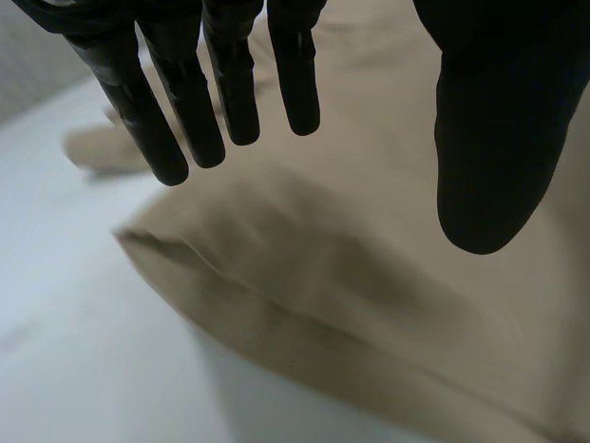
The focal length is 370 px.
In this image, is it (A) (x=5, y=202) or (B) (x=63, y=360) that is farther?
(A) (x=5, y=202)

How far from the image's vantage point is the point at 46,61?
2.063 feet

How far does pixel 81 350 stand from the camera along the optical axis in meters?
0.202

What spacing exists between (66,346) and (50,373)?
0.049 ft

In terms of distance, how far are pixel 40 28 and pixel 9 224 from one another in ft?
1.480

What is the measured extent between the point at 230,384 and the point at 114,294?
0.105 m

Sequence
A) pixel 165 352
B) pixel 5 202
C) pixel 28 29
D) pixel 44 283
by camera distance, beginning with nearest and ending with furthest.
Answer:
pixel 165 352
pixel 44 283
pixel 5 202
pixel 28 29

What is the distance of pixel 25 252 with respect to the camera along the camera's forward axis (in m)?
0.290

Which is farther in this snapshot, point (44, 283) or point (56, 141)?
point (56, 141)

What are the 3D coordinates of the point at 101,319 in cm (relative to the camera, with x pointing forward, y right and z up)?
(21.4, -11.2, -5.7)

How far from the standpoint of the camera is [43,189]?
36.5 cm

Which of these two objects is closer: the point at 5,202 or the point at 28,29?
the point at 5,202

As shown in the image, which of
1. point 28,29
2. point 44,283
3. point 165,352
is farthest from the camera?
point 28,29

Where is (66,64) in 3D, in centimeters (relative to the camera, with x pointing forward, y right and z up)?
(64.5, -39.8, 27.4)

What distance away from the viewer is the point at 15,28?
1.941 ft

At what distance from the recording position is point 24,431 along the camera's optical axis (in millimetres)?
178

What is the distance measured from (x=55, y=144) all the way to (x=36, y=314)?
302 mm

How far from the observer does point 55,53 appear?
63.2 centimetres

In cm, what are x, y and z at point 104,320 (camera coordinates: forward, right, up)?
(21.2, -11.0, -5.7)

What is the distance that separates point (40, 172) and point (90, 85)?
0.313 metres

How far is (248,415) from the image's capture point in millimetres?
153

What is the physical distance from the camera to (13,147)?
50.3cm

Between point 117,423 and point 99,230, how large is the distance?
0.516ft
